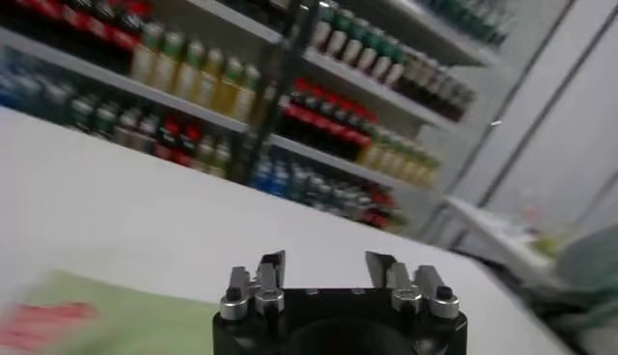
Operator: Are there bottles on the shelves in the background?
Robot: Yes, there are rows of bottles on the shelves.
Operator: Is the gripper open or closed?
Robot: The gripper is open, with a gap between its two fingers.
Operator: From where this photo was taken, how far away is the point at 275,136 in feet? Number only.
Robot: 4.2
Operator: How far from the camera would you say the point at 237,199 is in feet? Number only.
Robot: 1.8
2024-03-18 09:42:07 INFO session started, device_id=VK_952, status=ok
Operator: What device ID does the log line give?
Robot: VK_952
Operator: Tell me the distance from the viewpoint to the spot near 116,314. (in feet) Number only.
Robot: 0.9
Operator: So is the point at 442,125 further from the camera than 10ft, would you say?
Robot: no
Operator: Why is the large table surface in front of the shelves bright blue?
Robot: The table surface is not blue; it is white.
